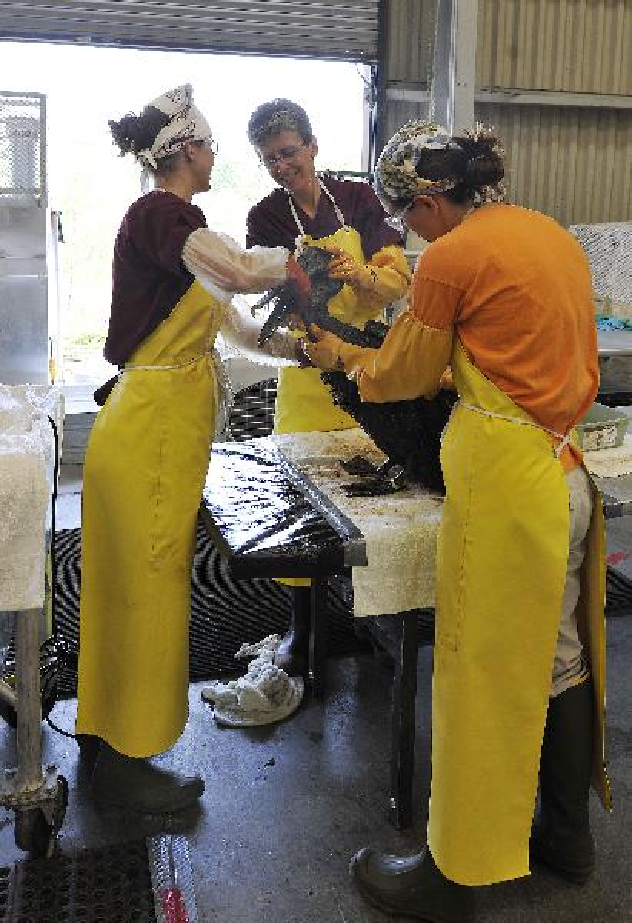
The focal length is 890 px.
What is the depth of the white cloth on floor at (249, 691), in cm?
280.7
